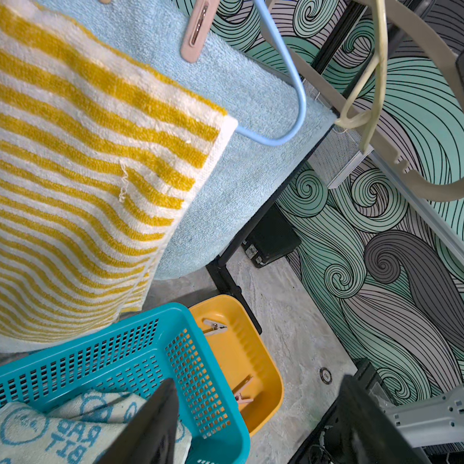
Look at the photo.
fingertip-nearest of the pink clothespin at (190, 52), the yellow-striped towel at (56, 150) = the yellow-striped towel
